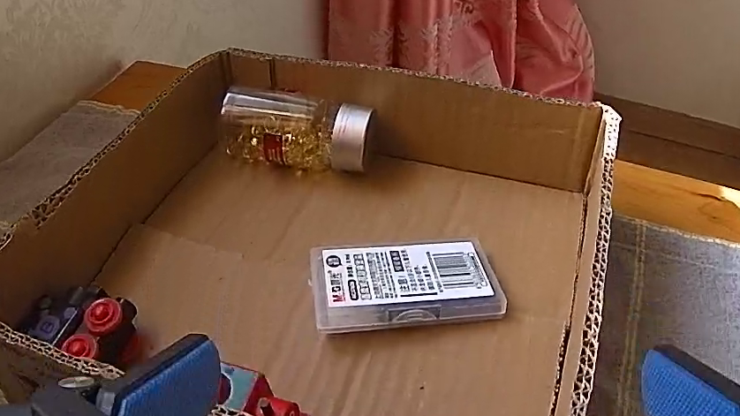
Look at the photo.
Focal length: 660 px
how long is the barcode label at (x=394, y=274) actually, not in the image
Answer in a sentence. The true length of the barcode label at (x=394, y=274), not its pixel size, is 3.0 inches.
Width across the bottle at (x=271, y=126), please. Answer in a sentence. The real-world width of the bottle at (x=271, y=126) is close to 1.7 inches.
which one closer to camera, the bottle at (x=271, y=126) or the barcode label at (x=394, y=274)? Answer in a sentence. Between the barcode label at (x=394, y=274) and the bottle at (x=271, y=126), the nearer to the camera turns out to be the barcode label.
